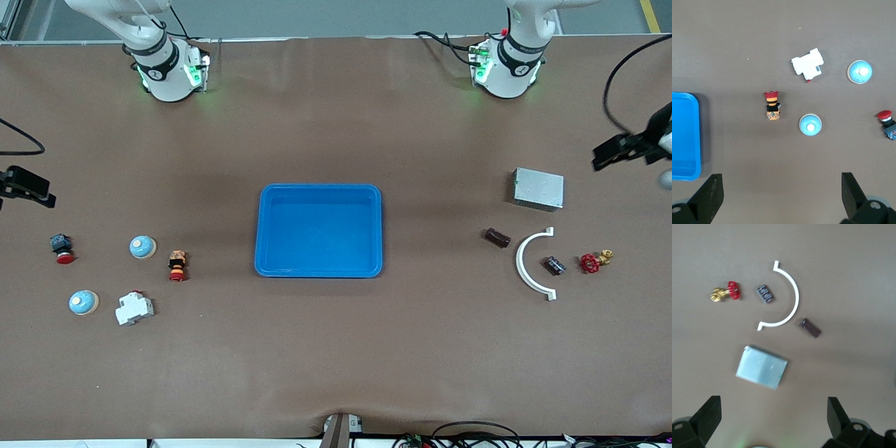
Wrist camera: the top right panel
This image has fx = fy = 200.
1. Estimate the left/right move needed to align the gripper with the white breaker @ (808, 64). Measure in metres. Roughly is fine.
right: 0.05 m
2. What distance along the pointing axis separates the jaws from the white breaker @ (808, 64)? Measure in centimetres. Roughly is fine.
38 cm
